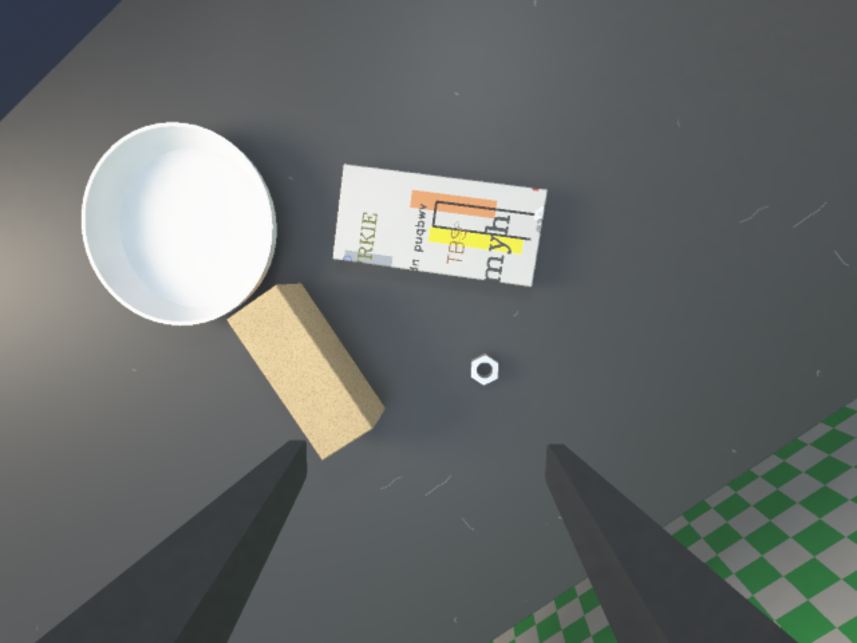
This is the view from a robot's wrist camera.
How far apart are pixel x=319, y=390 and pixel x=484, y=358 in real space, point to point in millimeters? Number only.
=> 119
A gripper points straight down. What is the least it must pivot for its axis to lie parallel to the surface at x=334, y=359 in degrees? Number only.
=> 1
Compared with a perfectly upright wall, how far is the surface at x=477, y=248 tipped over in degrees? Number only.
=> 90
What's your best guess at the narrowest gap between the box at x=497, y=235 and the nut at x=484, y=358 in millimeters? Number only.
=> 54
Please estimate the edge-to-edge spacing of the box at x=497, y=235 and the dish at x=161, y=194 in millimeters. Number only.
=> 43
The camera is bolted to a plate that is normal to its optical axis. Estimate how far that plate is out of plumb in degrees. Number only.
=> 83
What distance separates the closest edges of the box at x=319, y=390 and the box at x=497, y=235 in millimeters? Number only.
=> 35
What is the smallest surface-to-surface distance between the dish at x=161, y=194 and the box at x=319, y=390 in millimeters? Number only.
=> 8
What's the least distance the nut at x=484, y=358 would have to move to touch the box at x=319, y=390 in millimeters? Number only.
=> 72
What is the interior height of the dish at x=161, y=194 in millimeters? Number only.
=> 24
